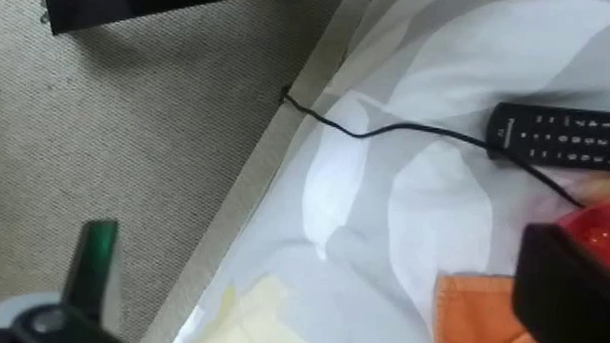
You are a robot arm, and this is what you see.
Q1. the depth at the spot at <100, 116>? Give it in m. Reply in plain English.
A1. Close to 1.32 m.

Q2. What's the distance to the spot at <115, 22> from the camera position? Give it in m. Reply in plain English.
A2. It's roughly 1.20 m from the lens.

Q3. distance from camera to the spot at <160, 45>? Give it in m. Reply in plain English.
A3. That's 1.31 m.

